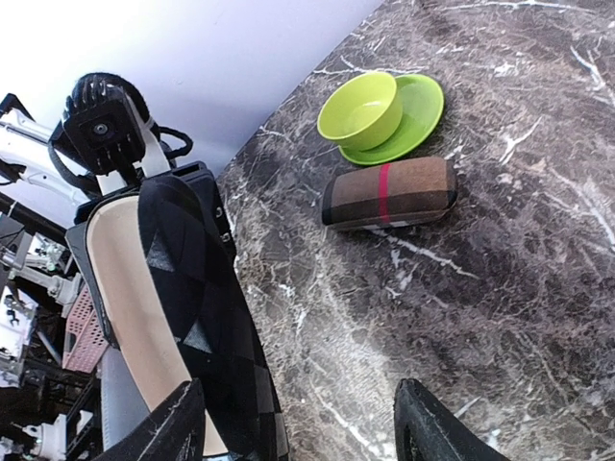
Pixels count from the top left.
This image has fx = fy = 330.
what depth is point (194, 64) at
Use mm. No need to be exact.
586 millimetres.
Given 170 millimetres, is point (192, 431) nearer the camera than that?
Yep.
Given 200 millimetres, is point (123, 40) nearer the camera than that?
Nope.
